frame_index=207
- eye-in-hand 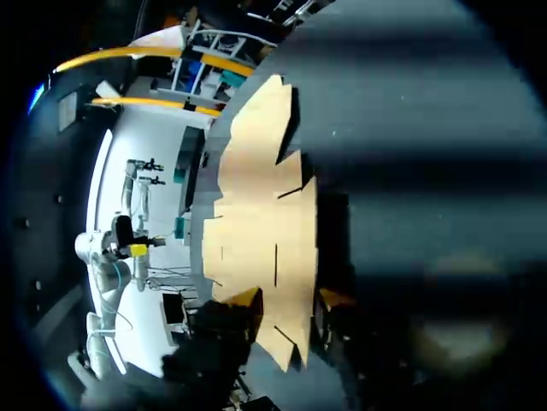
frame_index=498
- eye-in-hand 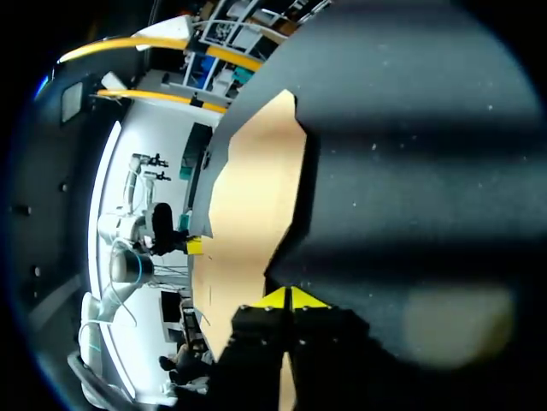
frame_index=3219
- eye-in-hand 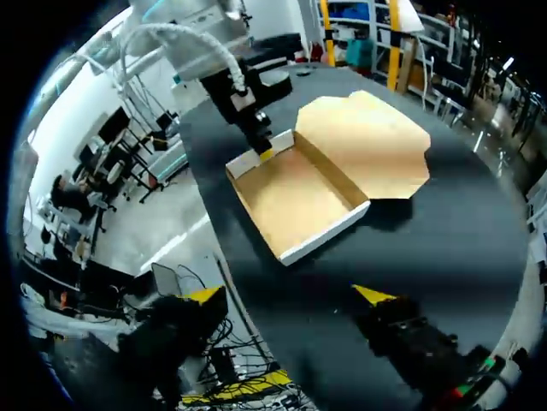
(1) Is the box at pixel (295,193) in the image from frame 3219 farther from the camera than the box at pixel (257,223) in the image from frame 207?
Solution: yes
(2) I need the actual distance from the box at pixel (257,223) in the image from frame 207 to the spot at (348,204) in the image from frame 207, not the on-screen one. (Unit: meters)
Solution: 0.123m
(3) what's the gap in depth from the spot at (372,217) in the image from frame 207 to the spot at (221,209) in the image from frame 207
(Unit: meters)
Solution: 0.233m
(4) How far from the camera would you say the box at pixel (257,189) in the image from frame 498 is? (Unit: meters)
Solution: 0.171m
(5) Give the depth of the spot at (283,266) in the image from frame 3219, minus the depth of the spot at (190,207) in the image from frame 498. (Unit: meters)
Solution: -0.988m
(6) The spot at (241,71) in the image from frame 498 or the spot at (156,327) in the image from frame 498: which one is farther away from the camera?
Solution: the spot at (156,327) in the image from frame 498
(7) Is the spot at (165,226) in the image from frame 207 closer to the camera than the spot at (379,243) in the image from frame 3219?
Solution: no
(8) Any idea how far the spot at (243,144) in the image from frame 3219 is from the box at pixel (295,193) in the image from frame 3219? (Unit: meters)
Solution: 0.193m
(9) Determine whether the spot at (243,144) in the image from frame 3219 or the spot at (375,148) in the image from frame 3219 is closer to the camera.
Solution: the spot at (375,148) in the image from frame 3219
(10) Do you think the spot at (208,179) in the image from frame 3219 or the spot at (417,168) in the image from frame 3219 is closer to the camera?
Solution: the spot at (417,168) in the image from frame 3219
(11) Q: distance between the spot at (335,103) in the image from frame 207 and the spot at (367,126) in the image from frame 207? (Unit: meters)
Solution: 0.048m
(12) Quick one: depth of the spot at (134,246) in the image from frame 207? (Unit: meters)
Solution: 0.277m
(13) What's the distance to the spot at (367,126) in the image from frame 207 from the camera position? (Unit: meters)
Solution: 0.109m
